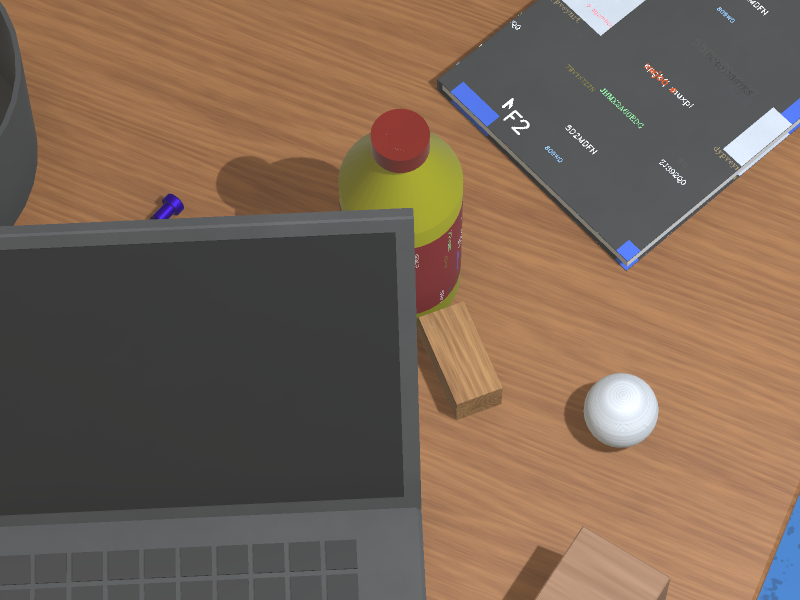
If I'm looking through this camera, how far away is the ball at column 621, row 410 (m)? -> 1.50 meters.
Depth of the block at column 460, row 360 from the viewer (m)? -> 1.53 meters.
I'd like to know the distance between the ball at column 621, row 410 and the spot at pixel column 358, row 306. Give it in m. -> 0.18 meters.
How far apart, point to point, are the spot at pixel column 676, row 325 and the spot at pixel column 437, row 117 (m)? -> 0.18 meters.
